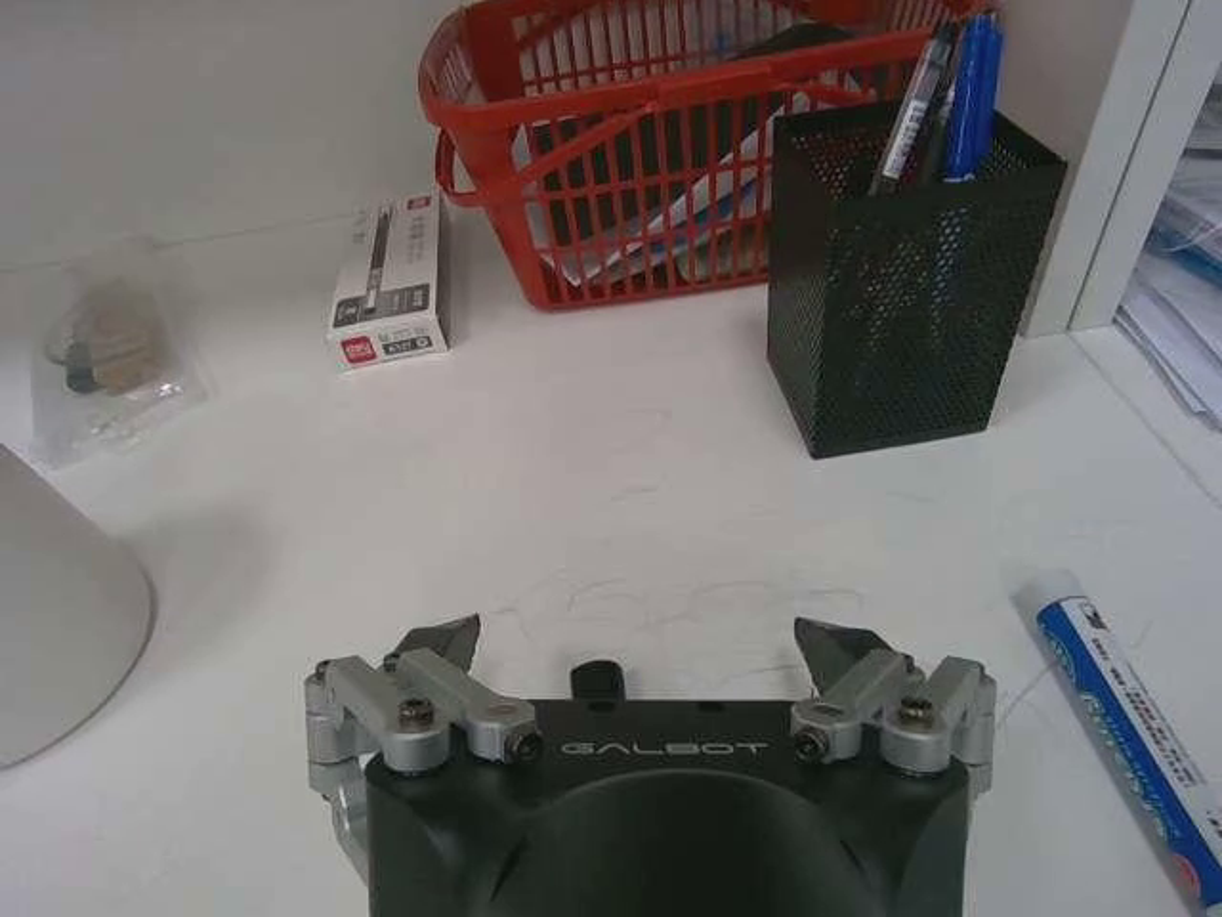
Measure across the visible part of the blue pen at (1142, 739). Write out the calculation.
Actual span ≈ 2.1 cm
Edge pixels: (1104, 761), (1169, 724)
Span in pixels = √((1169 − 1104)² + (761 − 724)²) = 75 px
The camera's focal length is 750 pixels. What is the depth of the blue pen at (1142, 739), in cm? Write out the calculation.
Distance = focal length × actual span ÷ span in pixels = 750 × 2.1 ÷ 75 = 21.0 cm
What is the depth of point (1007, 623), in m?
0.240
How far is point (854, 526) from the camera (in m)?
0.276
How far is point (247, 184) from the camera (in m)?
0.501
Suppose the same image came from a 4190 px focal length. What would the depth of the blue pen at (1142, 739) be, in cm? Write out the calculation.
Distance = focal length × actual span ÷ span in pixels = 4190 × 2.1 ÷ 75 = 117.3 cm
